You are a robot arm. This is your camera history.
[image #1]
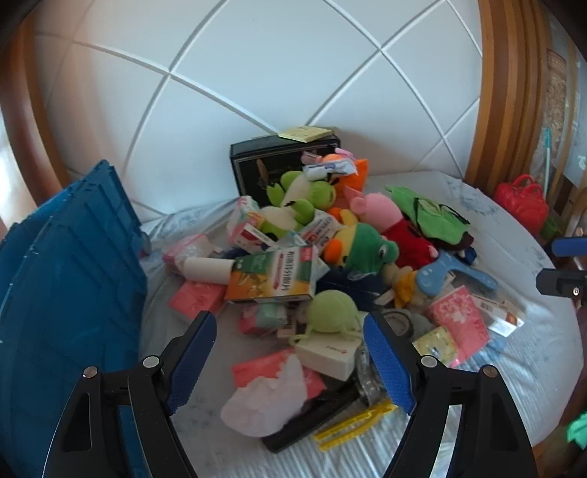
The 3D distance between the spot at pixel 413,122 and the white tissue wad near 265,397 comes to thirty-four inches.
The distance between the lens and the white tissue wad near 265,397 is nine inches.
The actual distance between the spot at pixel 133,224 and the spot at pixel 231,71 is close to eighteen inches.
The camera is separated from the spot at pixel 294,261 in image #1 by fourteen inches.
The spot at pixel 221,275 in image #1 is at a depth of fifteen inches.
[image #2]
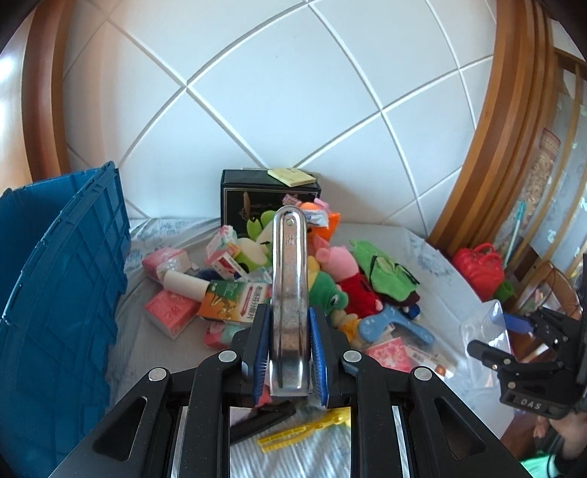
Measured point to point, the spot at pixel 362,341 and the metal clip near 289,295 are fifteen inches apart.
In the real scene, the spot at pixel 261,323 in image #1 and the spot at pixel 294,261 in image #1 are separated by four inches, point to point.
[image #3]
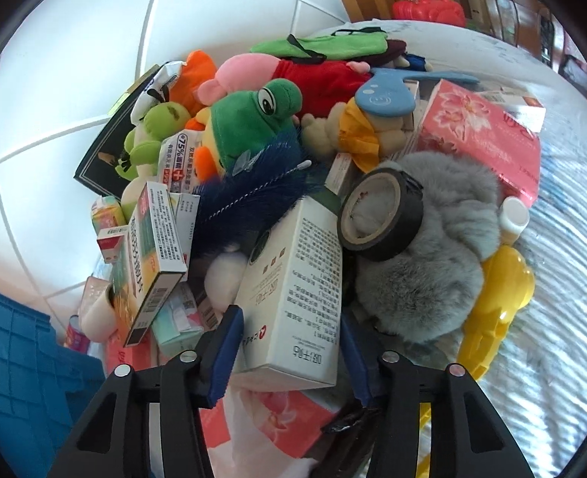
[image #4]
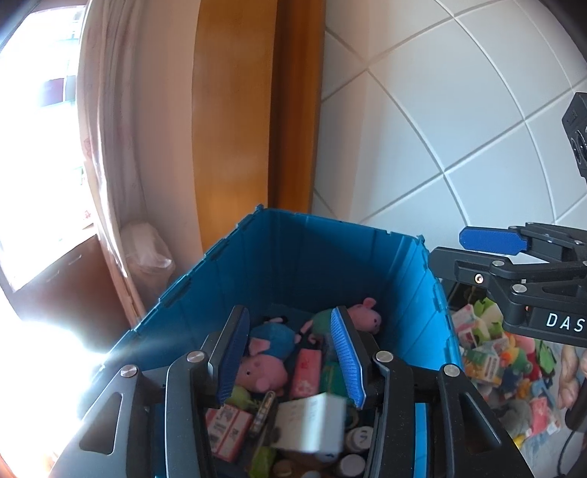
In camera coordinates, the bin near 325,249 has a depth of twenty-three inches.
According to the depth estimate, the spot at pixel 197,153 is twenty-nine inches from the camera.
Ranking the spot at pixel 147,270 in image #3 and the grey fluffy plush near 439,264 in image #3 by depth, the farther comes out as the spot at pixel 147,270 in image #3.
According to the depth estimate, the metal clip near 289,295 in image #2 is five inches from the camera.
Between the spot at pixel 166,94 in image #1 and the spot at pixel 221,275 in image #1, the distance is twenty inches.
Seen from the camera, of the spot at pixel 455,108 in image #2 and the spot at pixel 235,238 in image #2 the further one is the spot at pixel 455,108 in image #2.
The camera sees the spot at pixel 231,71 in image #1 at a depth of nineteen inches.
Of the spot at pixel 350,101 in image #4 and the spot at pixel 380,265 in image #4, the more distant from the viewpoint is the spot at pixel 350,101 in image #4.
